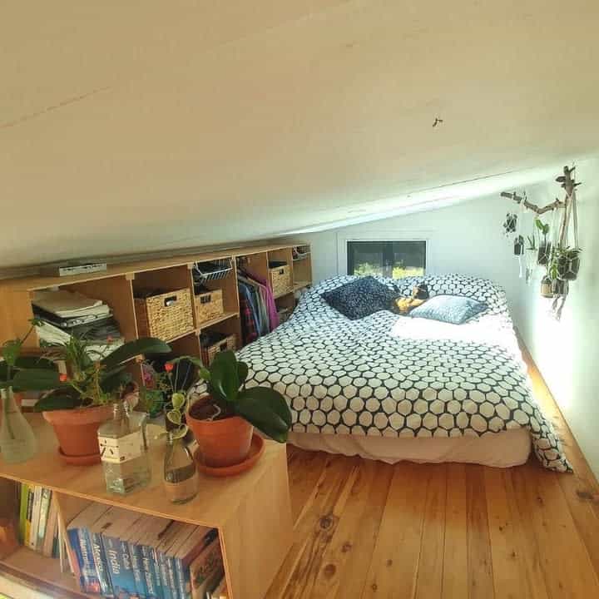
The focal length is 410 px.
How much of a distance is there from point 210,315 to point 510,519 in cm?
211

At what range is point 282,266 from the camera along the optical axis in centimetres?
409

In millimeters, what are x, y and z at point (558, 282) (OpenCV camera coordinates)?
(1557, -102, 2477)

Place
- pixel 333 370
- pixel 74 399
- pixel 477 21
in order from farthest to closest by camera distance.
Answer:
pixel 333 370
pixel 74 399
pixel 477 21

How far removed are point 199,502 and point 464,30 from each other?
1.14 m

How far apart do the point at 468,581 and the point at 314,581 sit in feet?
1.90

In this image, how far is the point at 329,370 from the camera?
2414 millimetres

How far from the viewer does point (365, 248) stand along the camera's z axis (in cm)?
471

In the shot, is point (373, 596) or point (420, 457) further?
point (420, 457)

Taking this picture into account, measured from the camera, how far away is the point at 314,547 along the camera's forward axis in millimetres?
1740

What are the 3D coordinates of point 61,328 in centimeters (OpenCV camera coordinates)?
(-107, 13, 186)

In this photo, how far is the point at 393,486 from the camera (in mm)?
2111

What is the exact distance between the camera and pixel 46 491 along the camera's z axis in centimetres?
136

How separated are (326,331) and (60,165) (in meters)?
2.67

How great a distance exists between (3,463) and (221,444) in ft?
2.40

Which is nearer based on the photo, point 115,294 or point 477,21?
point 477,21

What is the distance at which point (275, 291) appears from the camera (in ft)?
13.0

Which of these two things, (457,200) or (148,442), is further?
(457,200)

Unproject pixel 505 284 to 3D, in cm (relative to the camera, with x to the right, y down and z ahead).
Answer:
(218, -15, 437)

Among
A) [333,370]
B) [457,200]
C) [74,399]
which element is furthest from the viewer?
[457,200]

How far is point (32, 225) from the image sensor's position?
1007mm

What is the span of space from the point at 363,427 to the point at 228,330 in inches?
62.4

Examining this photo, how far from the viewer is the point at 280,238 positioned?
15.0ft
